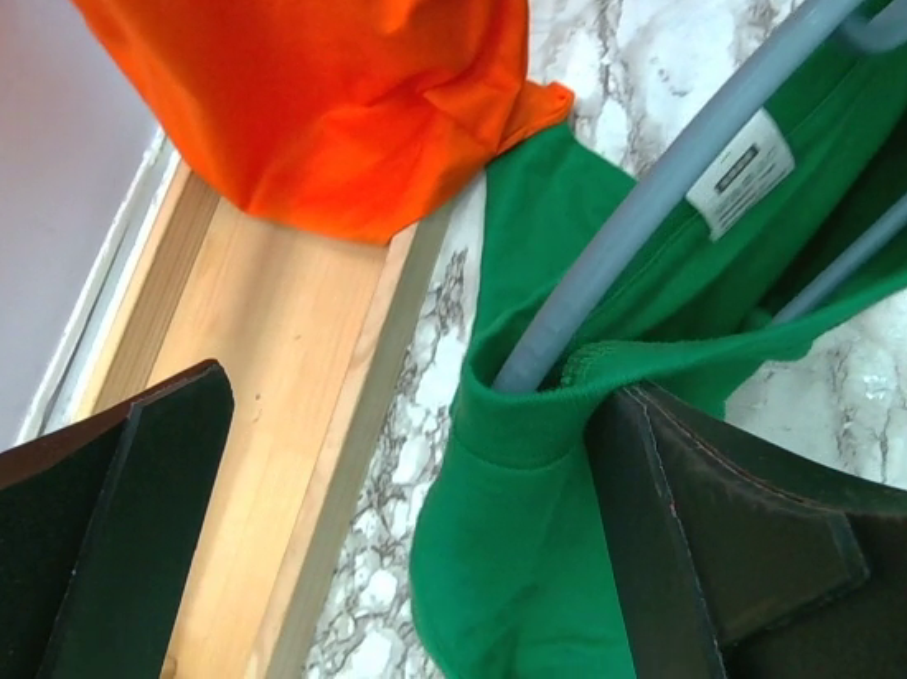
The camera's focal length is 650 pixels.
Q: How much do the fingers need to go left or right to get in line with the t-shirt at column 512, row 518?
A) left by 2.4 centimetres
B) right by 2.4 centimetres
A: B) right by 2.4 centimetres
